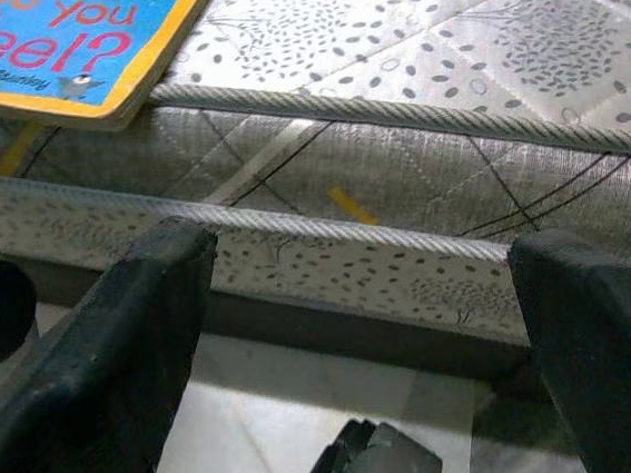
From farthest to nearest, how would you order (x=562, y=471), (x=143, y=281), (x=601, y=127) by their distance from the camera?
(x=562, y=471) → (x=601, y=127) → (x=143, y=281)

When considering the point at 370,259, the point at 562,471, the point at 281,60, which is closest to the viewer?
the point at 281,60

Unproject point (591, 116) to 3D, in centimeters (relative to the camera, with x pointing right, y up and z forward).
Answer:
(13.8, 6.0, 22.1)

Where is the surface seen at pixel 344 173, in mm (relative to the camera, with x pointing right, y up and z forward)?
(15, 33, 240)

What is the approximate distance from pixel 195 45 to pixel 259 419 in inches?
17.08

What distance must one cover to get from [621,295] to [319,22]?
251mm

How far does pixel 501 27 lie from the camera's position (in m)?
0.26

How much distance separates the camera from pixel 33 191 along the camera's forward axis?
30.3 cm

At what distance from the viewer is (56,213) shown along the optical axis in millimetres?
322

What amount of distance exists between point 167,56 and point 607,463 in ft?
0.88

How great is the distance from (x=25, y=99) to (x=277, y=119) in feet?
0.44

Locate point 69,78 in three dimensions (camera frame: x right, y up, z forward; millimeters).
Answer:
(-133, 86, 248)

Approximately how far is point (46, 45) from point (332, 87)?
17.0 centimetres

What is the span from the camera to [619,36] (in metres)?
0.25

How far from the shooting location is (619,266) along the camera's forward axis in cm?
7.1

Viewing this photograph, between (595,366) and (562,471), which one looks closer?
(595,366)

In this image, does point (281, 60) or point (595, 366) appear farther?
point (281, 60)

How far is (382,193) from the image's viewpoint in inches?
9.54

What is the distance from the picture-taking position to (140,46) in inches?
10.18

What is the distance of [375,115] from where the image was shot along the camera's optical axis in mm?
227

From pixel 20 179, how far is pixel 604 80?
352 millimetres

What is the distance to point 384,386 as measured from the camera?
556 millimetres

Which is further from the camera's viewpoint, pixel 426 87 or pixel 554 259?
pixel 426 87
